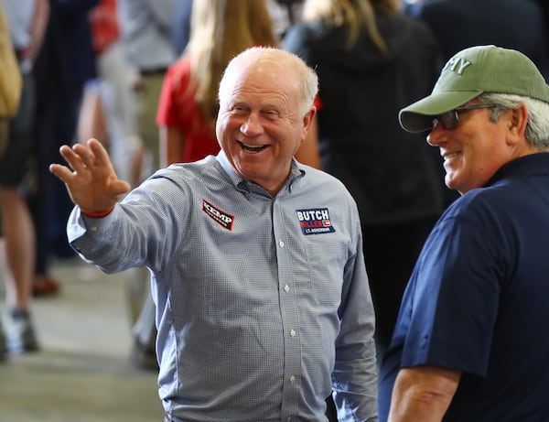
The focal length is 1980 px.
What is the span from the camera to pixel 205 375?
4.23 metres

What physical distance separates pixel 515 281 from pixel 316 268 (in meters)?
0.54

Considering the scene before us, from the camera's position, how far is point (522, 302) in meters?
4.11

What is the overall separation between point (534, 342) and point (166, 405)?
83 centimetres

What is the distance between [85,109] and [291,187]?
40.9ft

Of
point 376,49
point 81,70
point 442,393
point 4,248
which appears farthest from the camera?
point 81,70

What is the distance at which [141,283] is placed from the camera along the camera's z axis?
375 inches

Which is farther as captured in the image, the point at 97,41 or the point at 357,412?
the point at 97,41

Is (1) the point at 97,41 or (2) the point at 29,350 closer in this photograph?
(2) the point at 29,350

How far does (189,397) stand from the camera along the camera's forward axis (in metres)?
4.26

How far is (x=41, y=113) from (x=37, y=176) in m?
0.48

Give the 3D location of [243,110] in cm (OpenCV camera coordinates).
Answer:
(-7, -22, 437)

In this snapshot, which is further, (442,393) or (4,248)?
(4,248)

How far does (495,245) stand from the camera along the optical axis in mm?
4066

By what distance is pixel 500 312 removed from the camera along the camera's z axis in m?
4.15

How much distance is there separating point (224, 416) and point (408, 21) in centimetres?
361

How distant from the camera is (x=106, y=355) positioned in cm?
975

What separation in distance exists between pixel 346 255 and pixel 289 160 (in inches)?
10.2

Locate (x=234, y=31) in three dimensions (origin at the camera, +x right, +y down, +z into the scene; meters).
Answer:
(-0.14, -0.63, 6.96)

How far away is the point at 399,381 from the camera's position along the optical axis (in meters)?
4.23

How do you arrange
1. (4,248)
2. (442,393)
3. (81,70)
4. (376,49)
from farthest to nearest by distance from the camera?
(81,70)
(4,248)
(376,49)
(442,393)

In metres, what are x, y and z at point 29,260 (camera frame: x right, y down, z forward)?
(-1.19, 0.24, 9.68)

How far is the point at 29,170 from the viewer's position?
1077 centimetres
